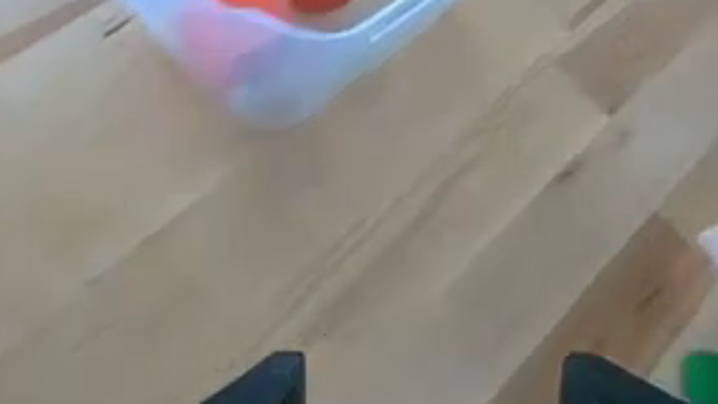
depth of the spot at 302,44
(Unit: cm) ~27.0 cm
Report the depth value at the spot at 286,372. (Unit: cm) ~9.7 cm
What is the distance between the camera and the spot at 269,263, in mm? ~316 mm
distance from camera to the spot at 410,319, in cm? ~32.4 cm
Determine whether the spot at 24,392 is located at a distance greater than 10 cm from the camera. Yes
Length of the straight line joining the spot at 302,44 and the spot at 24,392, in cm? ~14.8 cm
